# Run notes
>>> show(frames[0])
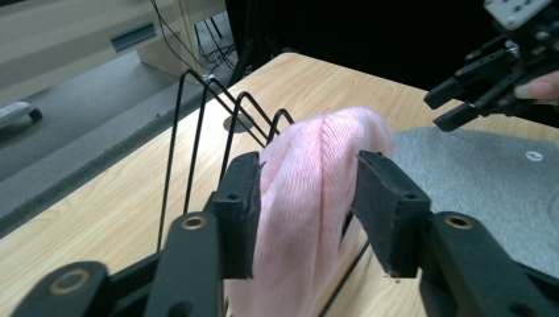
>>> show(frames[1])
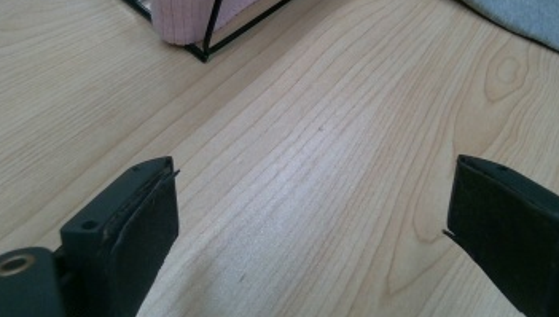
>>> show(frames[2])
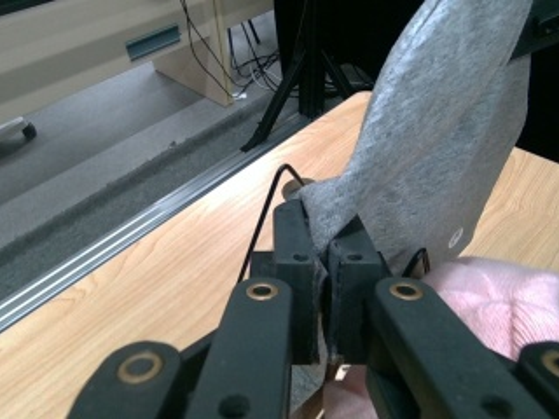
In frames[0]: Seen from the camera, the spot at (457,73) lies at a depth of 33.1 cm.
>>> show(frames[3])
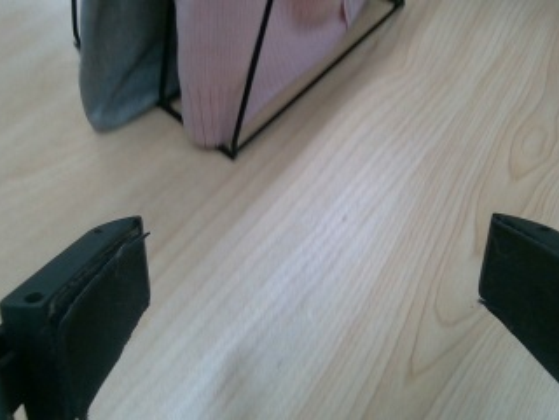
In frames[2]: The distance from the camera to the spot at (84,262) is 111.1 cm.
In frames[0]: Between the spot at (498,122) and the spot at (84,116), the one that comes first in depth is the spot at (498,122).
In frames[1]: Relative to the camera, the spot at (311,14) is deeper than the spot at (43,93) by 4.7 cm.
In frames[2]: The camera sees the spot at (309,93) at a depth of 151.3 cm.
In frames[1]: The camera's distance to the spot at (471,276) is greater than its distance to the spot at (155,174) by 6.0 cm.
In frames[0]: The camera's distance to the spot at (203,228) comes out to 6.7 cm.
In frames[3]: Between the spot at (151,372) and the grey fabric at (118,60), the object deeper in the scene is the grey fabric at (118,60).
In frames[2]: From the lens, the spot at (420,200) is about 17.2 cm away.
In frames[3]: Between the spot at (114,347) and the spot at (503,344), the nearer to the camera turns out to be the spot at (114,347).
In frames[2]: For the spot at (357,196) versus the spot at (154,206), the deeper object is the spot at (154,206).
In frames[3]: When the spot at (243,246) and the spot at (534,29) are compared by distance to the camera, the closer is the spot at (243,246).
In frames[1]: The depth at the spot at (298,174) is 15.9 cm.
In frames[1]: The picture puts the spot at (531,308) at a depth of 6.9 cm.
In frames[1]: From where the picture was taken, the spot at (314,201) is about 15.3 cm away.
